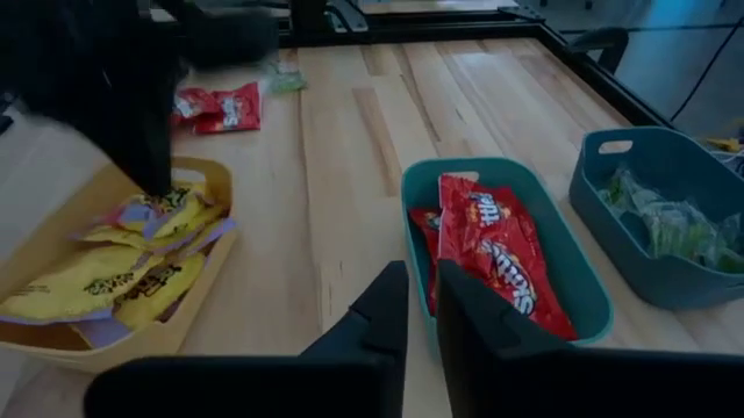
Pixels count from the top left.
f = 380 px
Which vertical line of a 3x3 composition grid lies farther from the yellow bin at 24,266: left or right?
right
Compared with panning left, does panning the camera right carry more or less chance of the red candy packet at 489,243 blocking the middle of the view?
more
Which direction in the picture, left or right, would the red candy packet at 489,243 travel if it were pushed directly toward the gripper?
left
